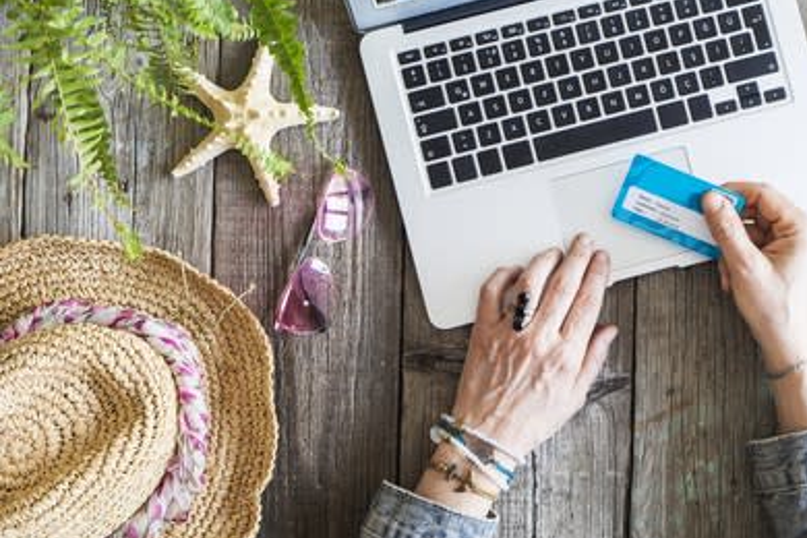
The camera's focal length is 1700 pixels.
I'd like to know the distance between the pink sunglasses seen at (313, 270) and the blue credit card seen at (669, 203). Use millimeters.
280
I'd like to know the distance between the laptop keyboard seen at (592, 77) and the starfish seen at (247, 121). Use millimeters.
263
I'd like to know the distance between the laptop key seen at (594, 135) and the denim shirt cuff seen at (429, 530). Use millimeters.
317
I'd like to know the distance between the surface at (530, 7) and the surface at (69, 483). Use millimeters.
478
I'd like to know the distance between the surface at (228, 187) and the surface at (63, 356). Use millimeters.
210
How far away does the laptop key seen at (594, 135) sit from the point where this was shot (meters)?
1.279
